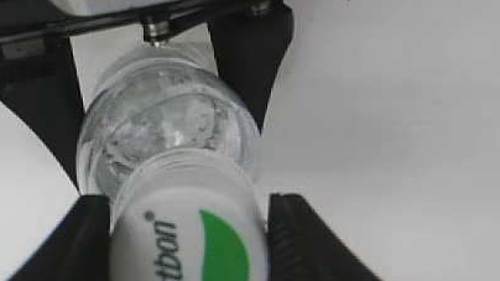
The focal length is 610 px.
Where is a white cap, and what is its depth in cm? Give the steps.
Position in the image: (189, 254)
Edge pixels: (112, 246), (266, 246)
Size in pixels = 266 − 112 = 154 px
Actual size ≈ 2.8 cm
Depth = focal length × actual size ÷ size in pixels = 610 × 2.8 ÷ 154 = 11.1 cm
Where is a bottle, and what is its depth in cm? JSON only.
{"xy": [171, 227], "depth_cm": 10.9}
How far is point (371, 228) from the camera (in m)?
0.306
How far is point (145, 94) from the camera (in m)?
0.173
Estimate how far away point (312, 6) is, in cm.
28.6
